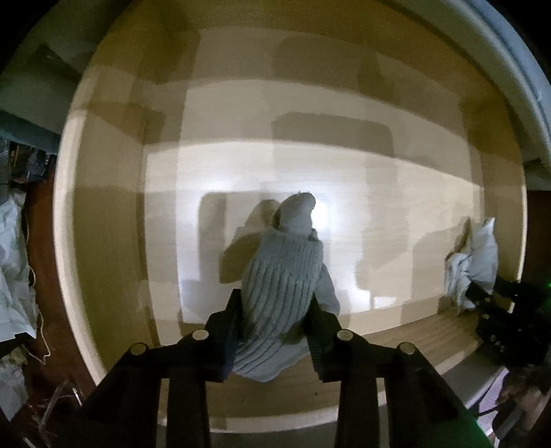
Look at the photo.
Measured point to point, the surface at (369, 240) and the surface at (158, 87) are 19.6 centimetres apart.
The depth of the surface at (234, 109) exceeds that of the surface at (296, 304) by 3.2 centimetres.
The image puts the surface at (369, 240) at a depth of 14.4 centimetres.
The surface at (319, 109) sits 13.1 centimetres from the camera.
Measured from the camera, the surface at (342, 123) is 13.4 centimetres away.
The camera sees the surface at (158, 87) at a depth of 11.2 centimetres.
